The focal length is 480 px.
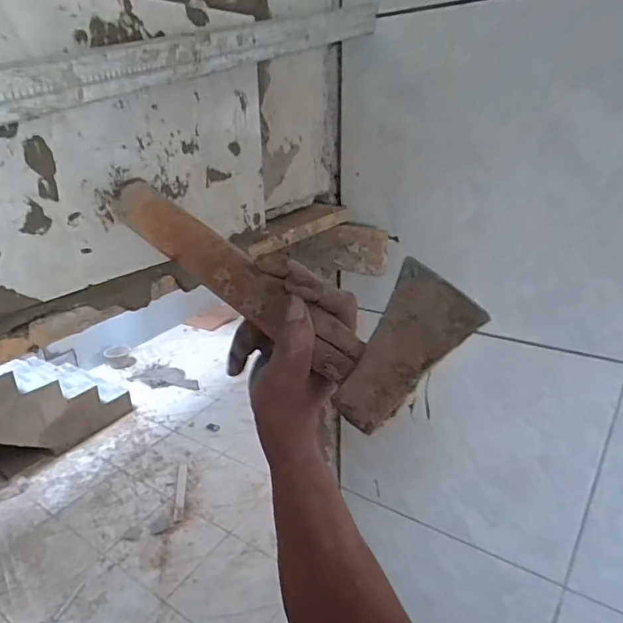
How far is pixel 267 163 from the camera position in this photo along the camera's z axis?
58.2 cm

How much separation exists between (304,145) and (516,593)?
32.61 inches

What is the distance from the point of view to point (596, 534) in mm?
729

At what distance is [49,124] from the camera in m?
0.329

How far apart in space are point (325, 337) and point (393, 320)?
45 mm

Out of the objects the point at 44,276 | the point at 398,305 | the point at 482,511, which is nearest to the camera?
the point at 398,305

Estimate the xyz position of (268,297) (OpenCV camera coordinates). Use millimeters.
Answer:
(-30, -9, 325)

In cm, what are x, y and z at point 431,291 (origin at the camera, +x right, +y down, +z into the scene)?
(6.9, -1.1, 28.4)

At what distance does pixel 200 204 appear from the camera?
46.6 centimetres

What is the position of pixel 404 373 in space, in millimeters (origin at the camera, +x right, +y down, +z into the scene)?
(54, 37, 284)

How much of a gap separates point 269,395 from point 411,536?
74.1 centimetres

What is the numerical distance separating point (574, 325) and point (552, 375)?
0.277 feet

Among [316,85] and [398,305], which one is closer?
[398,305]

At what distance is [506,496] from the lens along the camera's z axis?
774mm

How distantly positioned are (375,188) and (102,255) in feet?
1.442

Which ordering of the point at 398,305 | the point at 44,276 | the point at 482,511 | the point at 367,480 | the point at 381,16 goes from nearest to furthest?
1. the point at 398,305
2. the point at 44,276
3. the point at 381,16
4. the point at 482,511
5. the point at 367,480

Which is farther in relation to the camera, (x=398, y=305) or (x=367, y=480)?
(x=367, y=480)

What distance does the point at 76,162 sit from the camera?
1.153 ft

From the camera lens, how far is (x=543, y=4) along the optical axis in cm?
54.1

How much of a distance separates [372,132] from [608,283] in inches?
13.81

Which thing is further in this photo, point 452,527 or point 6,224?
point 452,527

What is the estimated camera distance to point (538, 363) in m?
0.681

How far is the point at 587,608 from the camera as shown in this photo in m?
0.779
